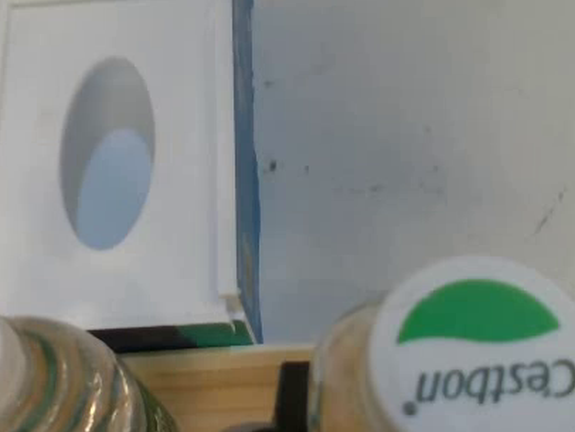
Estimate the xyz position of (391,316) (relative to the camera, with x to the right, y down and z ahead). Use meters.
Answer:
(0.017, 0.017, 0.144)

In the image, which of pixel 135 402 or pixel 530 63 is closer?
pixel 135 402

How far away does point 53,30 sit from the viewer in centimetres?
37.9

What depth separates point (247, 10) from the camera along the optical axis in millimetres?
436

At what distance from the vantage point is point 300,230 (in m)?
0.408

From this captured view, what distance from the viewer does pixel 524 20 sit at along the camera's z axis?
0.446 meters

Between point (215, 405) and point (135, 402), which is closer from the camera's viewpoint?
point (135, 402)

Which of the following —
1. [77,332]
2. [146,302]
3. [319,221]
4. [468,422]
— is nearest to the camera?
[468,422]

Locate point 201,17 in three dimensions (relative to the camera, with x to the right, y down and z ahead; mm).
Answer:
(-37, -85, 371)

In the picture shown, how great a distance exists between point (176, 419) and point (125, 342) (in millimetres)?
42

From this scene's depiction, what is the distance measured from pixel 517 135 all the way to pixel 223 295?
0.182 metres

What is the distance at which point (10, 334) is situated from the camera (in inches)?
7.62

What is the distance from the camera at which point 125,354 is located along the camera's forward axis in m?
0.360

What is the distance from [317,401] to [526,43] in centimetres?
32.8

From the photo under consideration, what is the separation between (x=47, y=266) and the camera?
33.3 cm

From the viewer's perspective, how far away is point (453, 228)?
40.2cm

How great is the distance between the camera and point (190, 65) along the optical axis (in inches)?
14.31

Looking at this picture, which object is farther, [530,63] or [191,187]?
[530,63]

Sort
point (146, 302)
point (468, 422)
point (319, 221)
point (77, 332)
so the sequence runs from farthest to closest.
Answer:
point (319, 221) → point (146, 302) → point (77, 332) → point (468, 422)

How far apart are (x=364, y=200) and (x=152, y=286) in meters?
0.128

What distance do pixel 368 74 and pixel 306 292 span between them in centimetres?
12.1

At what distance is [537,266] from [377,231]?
73 mm

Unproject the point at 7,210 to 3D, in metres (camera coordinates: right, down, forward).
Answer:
(-0.113, -0.002, 0.346)
